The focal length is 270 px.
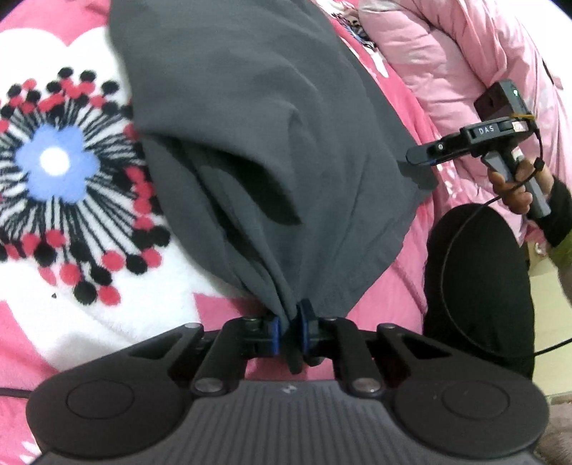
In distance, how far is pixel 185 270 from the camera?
124 mm

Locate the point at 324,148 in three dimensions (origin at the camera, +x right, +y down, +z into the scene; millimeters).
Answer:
(23, -65, 172)

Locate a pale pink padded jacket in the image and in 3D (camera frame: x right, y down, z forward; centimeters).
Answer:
(464, 53), at (35.0, -38.2, 34.2)

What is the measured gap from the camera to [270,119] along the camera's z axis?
0.142 metres

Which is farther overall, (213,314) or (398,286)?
(398,286)

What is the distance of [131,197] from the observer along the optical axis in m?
0.110

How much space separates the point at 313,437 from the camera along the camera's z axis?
0.043 m

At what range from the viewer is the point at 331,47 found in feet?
0.724

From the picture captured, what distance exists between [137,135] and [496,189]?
362mm

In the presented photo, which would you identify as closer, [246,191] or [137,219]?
[137,219]

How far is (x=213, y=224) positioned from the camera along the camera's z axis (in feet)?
0.426

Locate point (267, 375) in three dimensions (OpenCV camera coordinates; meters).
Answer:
(-0.013, 0.074, 0.136)

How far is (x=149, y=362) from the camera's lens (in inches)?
2.50

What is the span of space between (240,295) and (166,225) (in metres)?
0.054

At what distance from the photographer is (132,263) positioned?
0.107 m

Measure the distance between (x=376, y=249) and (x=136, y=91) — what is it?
197 millimetres

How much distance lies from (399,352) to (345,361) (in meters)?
0.017

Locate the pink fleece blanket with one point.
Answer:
(395, 292)

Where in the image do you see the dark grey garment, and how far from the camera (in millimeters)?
[250,143], 128 millimeters

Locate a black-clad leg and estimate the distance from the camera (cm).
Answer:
[479,286], 22.2 cm

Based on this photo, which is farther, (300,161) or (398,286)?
(398,286)
